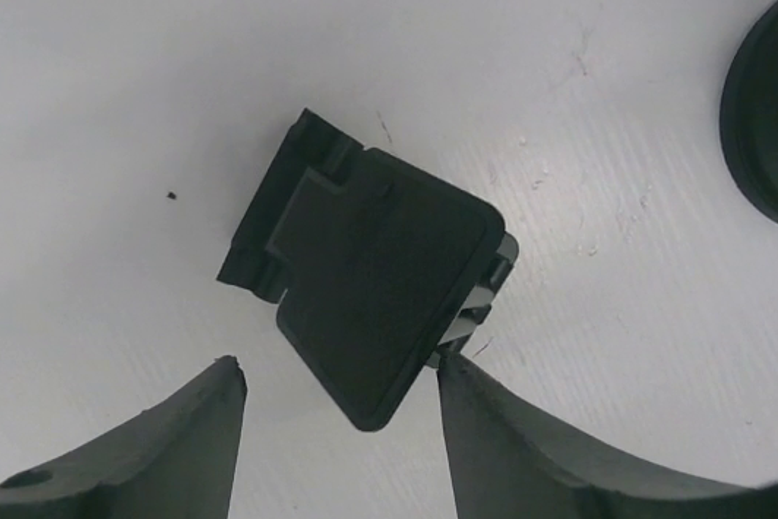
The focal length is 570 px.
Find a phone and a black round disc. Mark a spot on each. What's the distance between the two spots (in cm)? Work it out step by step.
Phone: pixel (380, 282), depth ≈ 16.1 cm
Black round disc: pixel (771, 107), depth ≈ 22.9 cm
Difference across the image ≈ 17.8 cm
Depth difference = 22.9 - 16.1 = 6.8 cm
Total distance = √(difference across the image² + depth difference²) = √(17.8² + 6.8²) = 19.1 cm
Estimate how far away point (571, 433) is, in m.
0.091
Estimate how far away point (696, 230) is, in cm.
25.1
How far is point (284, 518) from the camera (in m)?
0.285
